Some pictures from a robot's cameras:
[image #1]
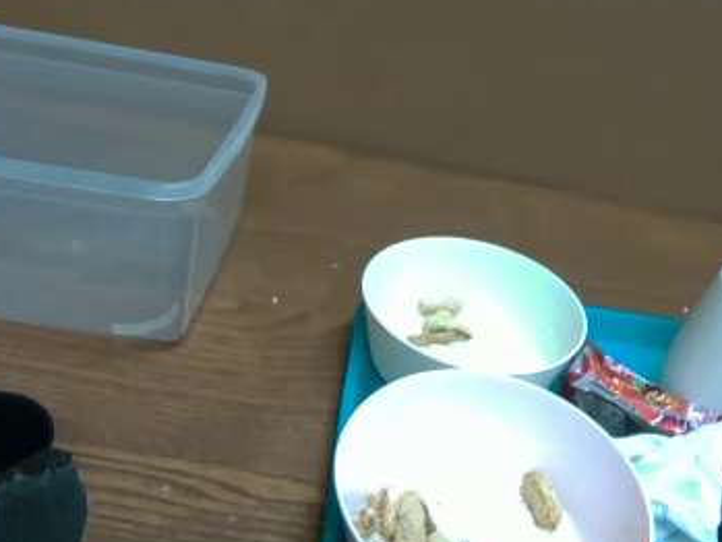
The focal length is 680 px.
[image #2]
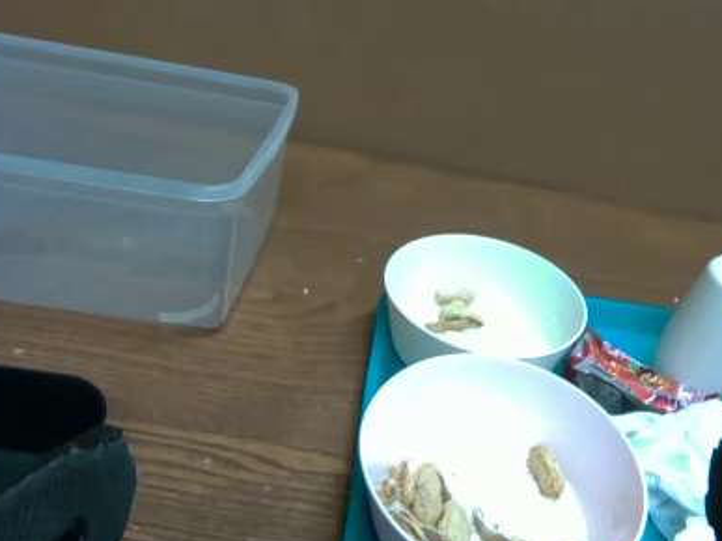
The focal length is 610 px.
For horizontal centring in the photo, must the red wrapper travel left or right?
Left
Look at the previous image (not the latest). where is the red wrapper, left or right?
Right
